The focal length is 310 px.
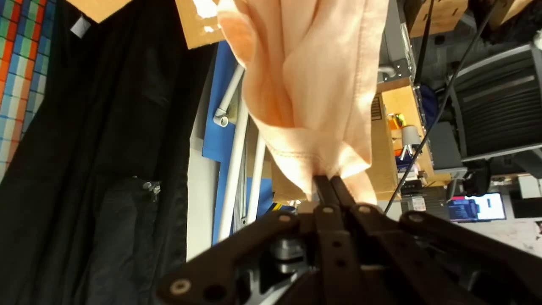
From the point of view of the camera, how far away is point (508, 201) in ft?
14.26

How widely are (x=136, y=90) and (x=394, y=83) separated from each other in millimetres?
747

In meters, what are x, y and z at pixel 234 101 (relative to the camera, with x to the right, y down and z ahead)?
(-0.158, -0.219, 1.297)

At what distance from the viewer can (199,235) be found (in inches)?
48.00

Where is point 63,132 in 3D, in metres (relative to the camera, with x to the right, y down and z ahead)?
(-0.389, -0.041, 0.580)

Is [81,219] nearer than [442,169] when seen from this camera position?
Yes

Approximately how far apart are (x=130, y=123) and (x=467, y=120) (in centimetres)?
193.2

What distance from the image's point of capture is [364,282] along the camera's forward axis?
8.0cm

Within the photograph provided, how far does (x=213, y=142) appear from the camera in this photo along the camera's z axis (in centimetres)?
128.2

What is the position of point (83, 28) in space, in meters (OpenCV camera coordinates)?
(-0.410, -0.274, 0.675)

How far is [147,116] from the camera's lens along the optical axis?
0.70 metres

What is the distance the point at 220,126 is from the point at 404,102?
27.43 inches

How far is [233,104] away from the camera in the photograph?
1297 millimetres

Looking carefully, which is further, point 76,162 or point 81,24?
point 81,24

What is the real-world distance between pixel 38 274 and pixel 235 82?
92.4 cm

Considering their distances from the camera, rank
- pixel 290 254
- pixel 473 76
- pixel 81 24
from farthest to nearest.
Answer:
pixel 473 76 → pixel 81 24 → pixel 290 254

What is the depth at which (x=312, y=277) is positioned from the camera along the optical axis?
9.1cm

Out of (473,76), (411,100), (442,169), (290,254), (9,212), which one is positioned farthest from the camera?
(442,169)

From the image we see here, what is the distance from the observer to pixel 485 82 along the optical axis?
6.004 ft

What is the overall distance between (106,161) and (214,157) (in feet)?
2.25

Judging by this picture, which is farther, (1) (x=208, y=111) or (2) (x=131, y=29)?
(1) (x=208, y=111)

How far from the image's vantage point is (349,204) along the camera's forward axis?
13.5cm
